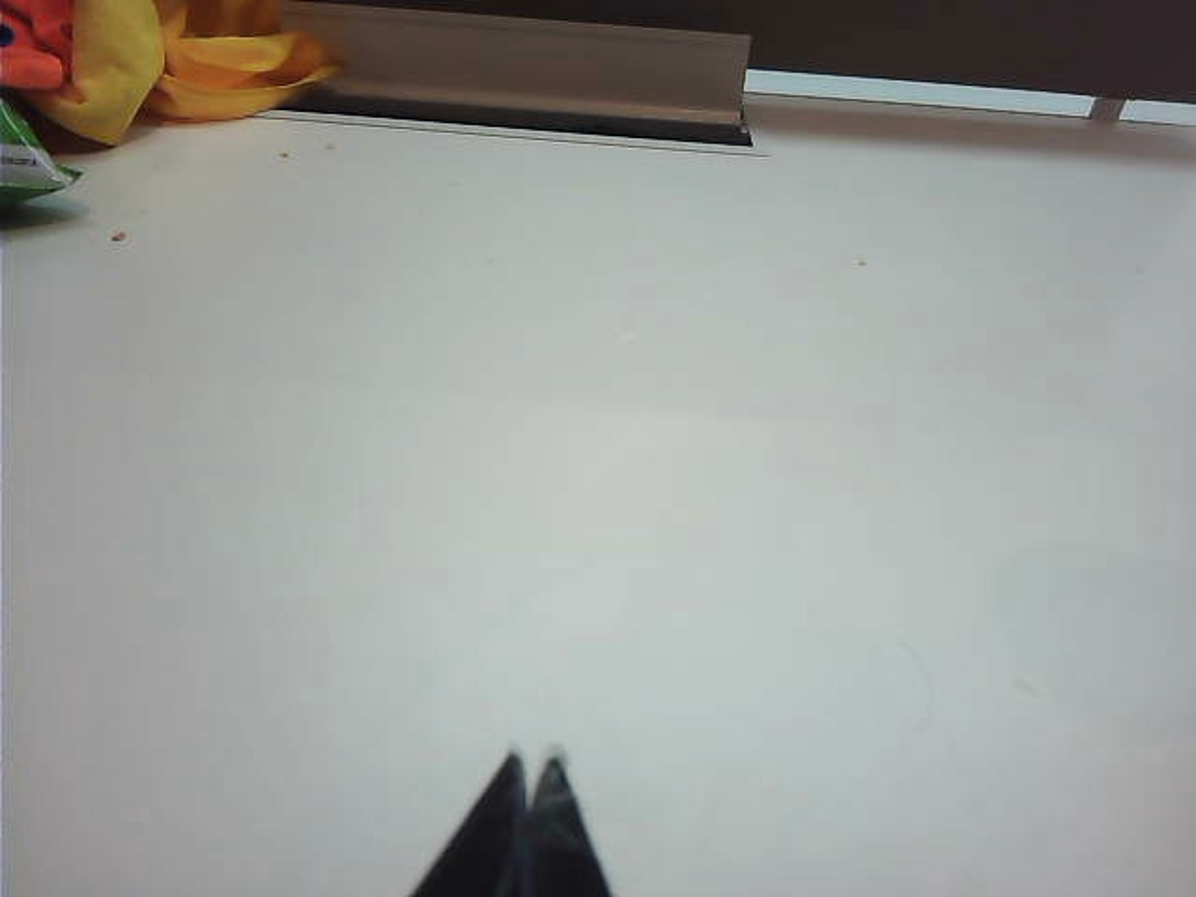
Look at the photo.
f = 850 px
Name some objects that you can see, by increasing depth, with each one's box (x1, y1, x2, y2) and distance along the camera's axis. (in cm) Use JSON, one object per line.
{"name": "green chip bag", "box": [0, 97, 80, 207], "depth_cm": 43.8}
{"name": "orange yellow cloth", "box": [26, 0, 336, 144], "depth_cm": 58.6}

